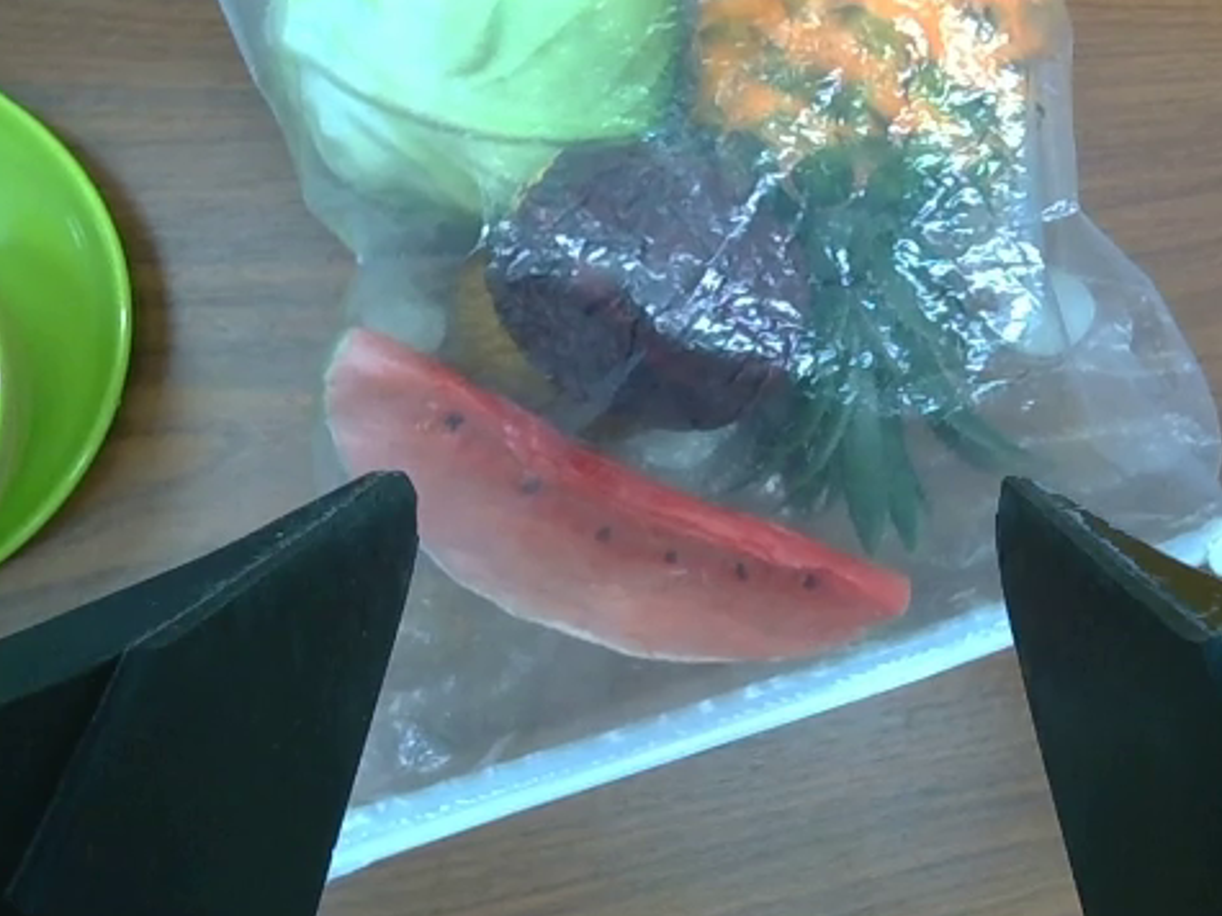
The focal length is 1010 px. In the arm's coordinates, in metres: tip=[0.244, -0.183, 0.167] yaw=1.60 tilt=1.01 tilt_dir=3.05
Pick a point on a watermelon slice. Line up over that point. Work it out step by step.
Watermelon slice: pixel (585, 549)
Where the gripper would land: (643, 503)
Gap right in the picture ~ -0.012 m
Gap up in the picture ~ -0.012 m
Picture right, in the arm's axes = (cos(yaw), sin(yaw)) = (cos(1.60), sin(1.60)) = (-0.029, 1.000)
Picture up, in the arm's axes = (-sin(yaw), cos(yaw)) = (-1.000, -0.029)
Move = gap right * picture right + gap up * picture up = -0.012 * (-0.029, 1.000) + (-0.012) * (-1.000, -0.029) = (0.012, -0.012) m
Target = tip + move = (0.244, -0.183) + (0.012, -0.012) = (0.256, -0.195) m
Length of the move = sqrt(0.012**2 + (-0.012)**2) = 0.017 m
Already lined up (within 0.02 m)? 0.017 < 0.02, so yes
